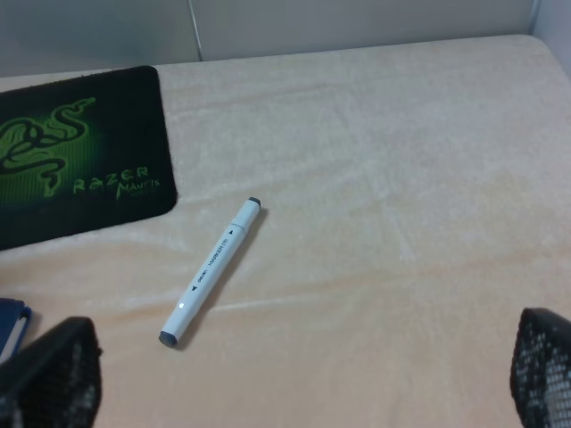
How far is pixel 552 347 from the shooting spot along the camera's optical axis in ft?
0.337

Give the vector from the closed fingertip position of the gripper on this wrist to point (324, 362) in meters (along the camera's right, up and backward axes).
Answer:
(0.025, -0.073, -0.265)

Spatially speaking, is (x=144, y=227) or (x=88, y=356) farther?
(x=144, y=227)

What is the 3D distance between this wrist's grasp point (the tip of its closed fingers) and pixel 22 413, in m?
0.056

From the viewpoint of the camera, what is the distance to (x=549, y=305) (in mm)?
403

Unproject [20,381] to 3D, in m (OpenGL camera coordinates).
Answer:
(-0.044, -0.027, -0.091)

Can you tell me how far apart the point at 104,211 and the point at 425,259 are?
0.283m

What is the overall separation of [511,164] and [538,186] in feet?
0.108

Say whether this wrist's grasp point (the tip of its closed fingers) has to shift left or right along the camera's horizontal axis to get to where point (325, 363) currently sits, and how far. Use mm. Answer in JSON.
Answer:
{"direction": "right", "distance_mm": 25}

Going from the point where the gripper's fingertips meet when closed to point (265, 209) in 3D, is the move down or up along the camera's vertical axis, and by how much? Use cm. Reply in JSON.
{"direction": "up", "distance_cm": 3.8}

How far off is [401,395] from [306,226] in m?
0.163

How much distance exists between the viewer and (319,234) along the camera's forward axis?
1.511 ft

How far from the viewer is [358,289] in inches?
16.66

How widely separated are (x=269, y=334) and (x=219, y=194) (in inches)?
6.05

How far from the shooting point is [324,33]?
24.32 inches

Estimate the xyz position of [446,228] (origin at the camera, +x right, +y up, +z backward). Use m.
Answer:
(0.138, -0.009, -0.457)

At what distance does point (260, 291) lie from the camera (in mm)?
427

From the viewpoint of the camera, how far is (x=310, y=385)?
374 millimetres

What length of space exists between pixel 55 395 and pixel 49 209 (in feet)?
1.398

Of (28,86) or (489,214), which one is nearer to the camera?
(489,214)

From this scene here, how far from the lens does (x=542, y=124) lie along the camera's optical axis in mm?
535

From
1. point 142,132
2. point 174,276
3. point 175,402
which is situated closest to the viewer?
point 175,402

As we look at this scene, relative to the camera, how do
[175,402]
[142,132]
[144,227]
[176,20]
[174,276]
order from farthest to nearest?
[176,20] > [142,132] > [144,227] > [174,276] > [175,402]

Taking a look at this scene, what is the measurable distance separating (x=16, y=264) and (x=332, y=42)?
1.343 ft

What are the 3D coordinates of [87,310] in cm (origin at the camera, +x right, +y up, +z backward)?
(-15.4, -7.3, -42.6)

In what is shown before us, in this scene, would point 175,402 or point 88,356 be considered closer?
point 88,356

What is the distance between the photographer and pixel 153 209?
0.487 meters
